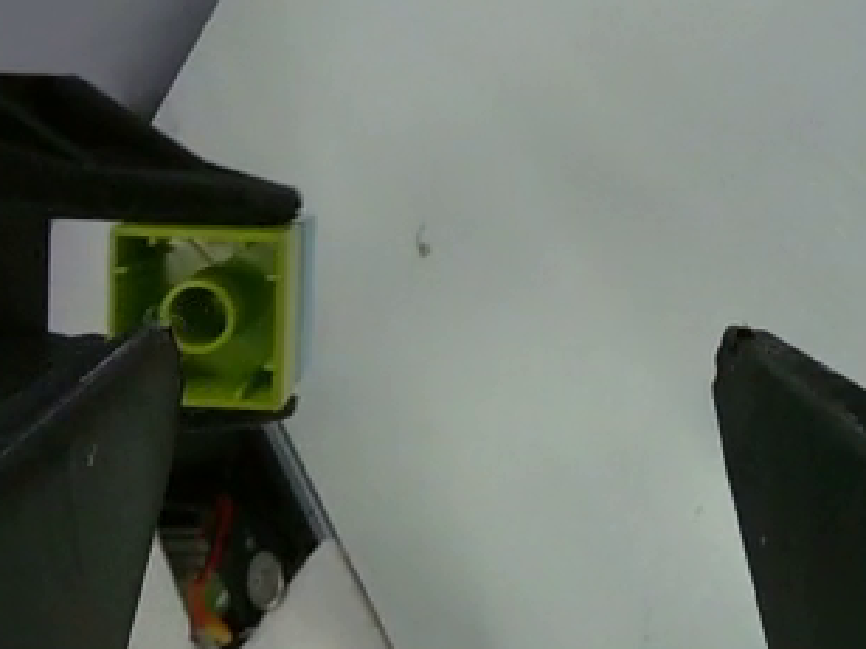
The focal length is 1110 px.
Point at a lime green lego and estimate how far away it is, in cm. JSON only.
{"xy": [223, 282], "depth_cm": 19.8}
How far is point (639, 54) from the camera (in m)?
0.480
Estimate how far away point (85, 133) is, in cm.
23.4
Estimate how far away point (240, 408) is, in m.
0.203
